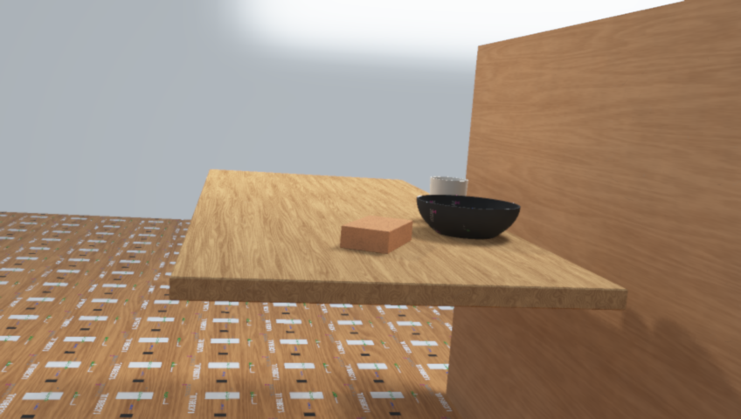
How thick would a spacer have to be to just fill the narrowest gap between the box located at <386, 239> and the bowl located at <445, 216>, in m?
0.06 m
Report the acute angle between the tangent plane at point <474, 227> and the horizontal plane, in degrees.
52 deg
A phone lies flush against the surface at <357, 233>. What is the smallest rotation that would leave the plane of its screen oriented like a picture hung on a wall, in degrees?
0 deg
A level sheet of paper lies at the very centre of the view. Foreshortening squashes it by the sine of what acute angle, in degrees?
8 deg
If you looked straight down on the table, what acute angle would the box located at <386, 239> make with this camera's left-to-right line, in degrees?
72 deg
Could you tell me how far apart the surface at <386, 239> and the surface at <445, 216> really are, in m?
0.20 m
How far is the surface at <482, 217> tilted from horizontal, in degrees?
73 deg
